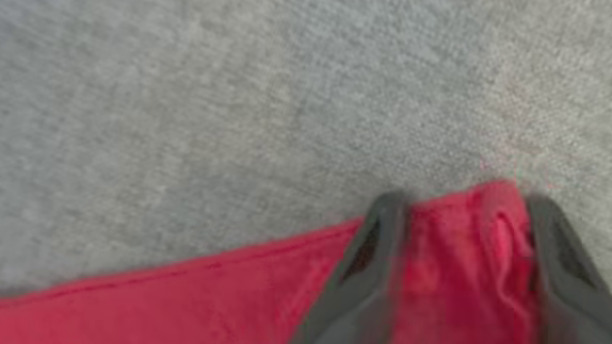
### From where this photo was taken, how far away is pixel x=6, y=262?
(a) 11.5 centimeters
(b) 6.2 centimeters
(a) 11.5 centimeters

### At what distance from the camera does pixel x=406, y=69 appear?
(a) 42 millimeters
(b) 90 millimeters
(b) 90 millimeters

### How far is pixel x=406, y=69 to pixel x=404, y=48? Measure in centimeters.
0.4 centimeters

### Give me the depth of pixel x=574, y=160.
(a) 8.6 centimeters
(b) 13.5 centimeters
(a) 8.6 centimeters

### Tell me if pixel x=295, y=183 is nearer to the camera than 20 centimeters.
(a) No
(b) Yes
(b) Yes

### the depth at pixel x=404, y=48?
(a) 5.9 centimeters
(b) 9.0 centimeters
(b) 9.0 centimeters

